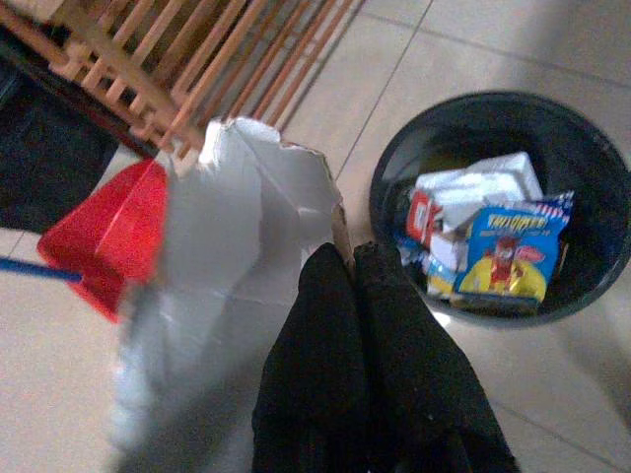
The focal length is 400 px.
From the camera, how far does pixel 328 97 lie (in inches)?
29.50

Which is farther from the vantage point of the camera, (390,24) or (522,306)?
(390,24)

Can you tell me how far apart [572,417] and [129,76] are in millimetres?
754

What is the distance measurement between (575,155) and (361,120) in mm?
352

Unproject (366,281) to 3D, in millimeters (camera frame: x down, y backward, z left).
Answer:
(8, -76, -9)

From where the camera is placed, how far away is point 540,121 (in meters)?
0.49

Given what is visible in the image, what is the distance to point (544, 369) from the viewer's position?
577 millimetres

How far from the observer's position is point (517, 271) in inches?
18.42

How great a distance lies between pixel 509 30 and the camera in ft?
2.27

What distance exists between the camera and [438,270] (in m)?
0.52

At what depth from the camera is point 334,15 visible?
0.76m

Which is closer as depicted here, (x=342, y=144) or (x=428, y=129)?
(x=428, y=129)

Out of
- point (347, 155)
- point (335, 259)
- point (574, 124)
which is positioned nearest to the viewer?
point (335, 259)

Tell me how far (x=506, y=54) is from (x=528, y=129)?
0.26m

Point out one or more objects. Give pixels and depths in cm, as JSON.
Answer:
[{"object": "bin", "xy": [389, 177], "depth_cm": 53.7}]

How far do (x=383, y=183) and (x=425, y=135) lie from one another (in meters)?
0.09

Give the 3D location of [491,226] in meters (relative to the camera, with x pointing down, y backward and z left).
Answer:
(-0.014, -0.502, -0.216)

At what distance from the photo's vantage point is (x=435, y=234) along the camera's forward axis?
0.54 meters
